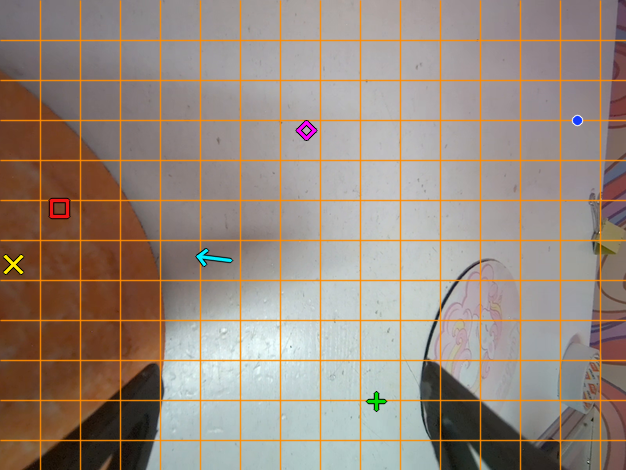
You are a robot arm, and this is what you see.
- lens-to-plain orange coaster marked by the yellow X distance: 80mm
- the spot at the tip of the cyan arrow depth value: 119mm
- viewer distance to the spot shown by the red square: 86mm
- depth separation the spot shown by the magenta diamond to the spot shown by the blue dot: 241mm
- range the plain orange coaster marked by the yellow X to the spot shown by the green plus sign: 217mm
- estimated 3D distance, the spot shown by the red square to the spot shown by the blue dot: 555mm
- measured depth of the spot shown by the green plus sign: 200mm
